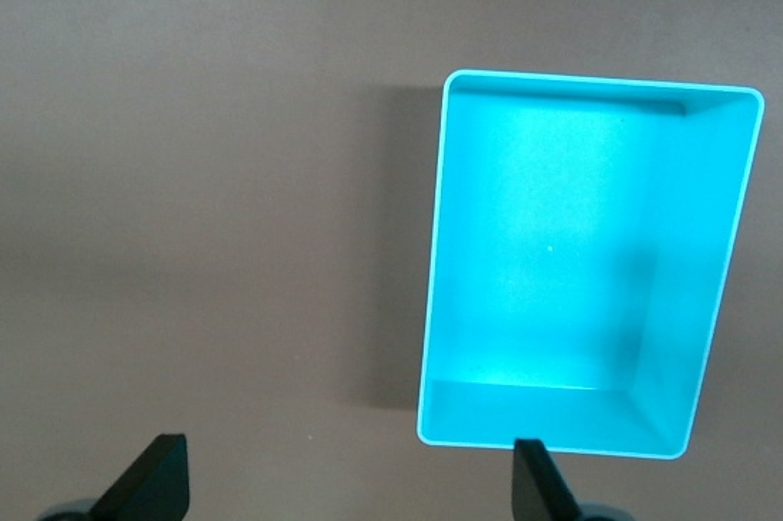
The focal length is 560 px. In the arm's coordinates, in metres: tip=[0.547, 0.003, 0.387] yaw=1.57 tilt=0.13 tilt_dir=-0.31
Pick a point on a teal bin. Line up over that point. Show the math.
Teal bin: at (591, 192)
Where the gripper would land: (392, 215)
Gap right in the image ≈ 0.191 m
Gap up in the image ≈ 0.021 m
Image right, in the arm's axes = (cos(yaw), sin(yaw)) = (cos(1.57), sin(1.57)) = (0.001, 1.000)
Image up, in the arm's axes = (-sin(yaw), cos(yaw)) = (-1.000, 0.001)
Move = gap right × image right + gap up × image up = 0.191 × (0.001, 1.000) + 0.021 × (-1.000, 0.001) = (-0.021, 0.191) m
New position = tip + move = (0.547, 0.003) + (-0.021, 0.191) = (0.526, 0.194) m
Length of the move = √((-0.021)² + 0.191²) = 0.192 m
Lined up already (within 0.02 m)? 0.192 ≥ 0.02, so no
